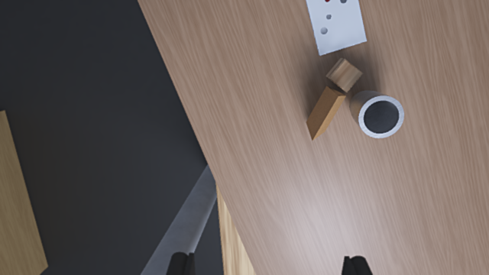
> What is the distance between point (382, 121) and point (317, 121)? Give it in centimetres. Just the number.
8
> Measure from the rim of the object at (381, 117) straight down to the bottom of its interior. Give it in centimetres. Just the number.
7
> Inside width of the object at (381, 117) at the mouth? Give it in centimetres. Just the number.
4
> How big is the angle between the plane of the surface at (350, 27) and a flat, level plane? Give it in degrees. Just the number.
0
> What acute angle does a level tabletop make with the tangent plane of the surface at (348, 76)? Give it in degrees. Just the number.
0
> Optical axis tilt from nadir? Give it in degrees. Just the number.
18
